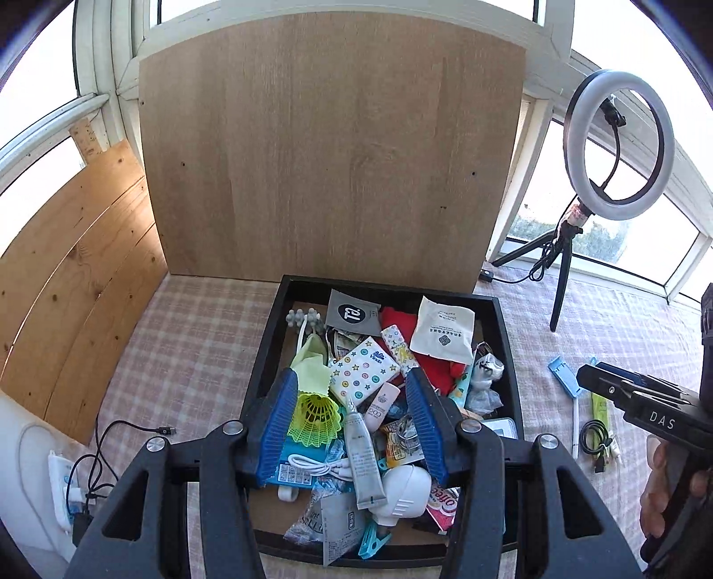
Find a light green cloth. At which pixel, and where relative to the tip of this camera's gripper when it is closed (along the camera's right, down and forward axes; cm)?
(312, 365), offset (-4.1, 3.2, 15.0)

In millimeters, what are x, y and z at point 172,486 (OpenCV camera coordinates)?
(-51, 52, 51)

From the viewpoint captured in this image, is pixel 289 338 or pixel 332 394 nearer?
pixel 332 394

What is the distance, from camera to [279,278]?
0.430 m

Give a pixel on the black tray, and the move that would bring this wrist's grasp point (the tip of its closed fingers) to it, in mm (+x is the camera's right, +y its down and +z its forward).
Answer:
(263,356), offset (-102, 29, 171)

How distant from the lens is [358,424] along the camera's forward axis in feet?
0.815

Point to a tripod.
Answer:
[617, 143]

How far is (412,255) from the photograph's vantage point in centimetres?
38.4

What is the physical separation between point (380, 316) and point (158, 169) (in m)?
0.419

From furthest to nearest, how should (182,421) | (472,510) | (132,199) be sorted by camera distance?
(132,199) → (182,421) → (472,510)

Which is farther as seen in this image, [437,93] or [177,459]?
[437,93]

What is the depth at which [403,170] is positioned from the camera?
0.311 metres

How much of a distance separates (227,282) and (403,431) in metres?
0.363

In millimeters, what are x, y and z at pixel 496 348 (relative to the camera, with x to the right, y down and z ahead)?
(199, 65, 338)

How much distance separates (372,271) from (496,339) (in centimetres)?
20.7

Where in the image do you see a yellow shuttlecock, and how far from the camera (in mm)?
(317, 421), 256 mm

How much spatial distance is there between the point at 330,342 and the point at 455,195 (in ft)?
0.827

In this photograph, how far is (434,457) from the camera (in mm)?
71

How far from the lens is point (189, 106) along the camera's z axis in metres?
0.258

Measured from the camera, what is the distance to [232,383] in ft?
1.065

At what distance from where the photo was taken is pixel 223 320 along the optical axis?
1.271 feet

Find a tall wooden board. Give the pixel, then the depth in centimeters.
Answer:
(330,152), 30.4 centimeters
